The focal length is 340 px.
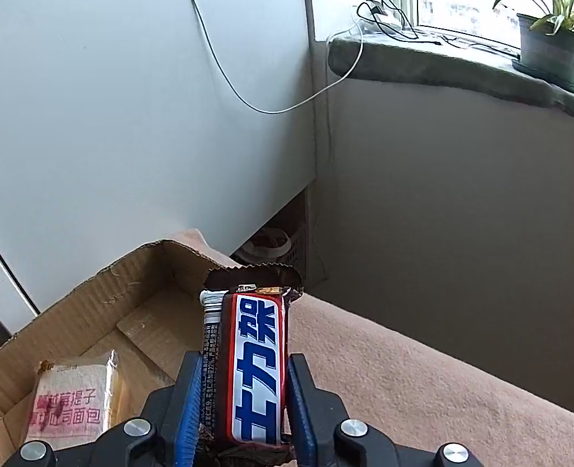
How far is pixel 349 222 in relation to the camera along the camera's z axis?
2.633 feet

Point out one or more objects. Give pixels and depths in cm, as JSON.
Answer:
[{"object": "chocolate bar", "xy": [257, 368], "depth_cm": 10.2}, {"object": "bread", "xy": [72, 406], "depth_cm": 19.1}]

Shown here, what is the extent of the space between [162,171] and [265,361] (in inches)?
14.30

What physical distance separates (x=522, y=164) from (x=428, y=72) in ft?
0.74

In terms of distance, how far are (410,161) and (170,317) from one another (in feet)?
1.73

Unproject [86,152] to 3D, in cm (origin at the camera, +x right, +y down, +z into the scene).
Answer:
(-20.5, -9.1, 31.1)

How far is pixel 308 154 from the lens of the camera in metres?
0.73

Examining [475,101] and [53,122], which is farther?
[475,101]

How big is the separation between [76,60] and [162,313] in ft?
0.90

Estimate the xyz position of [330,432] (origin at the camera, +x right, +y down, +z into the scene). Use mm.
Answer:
(12, 49, 75)

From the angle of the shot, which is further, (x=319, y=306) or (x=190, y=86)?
(x=190, y=86)

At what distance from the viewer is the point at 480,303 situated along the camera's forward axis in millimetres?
679

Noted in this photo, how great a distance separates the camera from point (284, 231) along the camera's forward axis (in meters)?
0.84

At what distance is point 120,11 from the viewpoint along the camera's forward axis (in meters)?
0.28

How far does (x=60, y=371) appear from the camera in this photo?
0.708ft

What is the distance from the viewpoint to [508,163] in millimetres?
514

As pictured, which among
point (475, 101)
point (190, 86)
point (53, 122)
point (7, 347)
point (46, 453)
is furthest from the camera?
point (475, 101)

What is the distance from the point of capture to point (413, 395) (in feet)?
0.80
